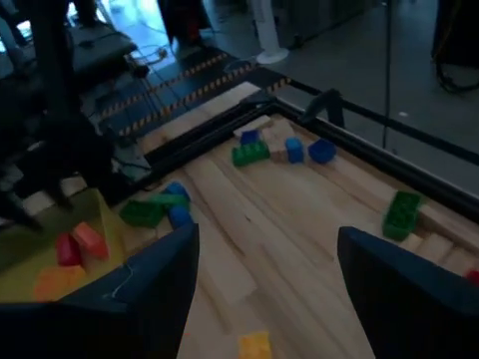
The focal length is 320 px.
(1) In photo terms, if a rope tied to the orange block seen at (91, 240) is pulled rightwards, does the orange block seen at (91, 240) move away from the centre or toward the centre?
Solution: toward the centre
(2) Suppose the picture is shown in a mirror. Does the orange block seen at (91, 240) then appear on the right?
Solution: yes
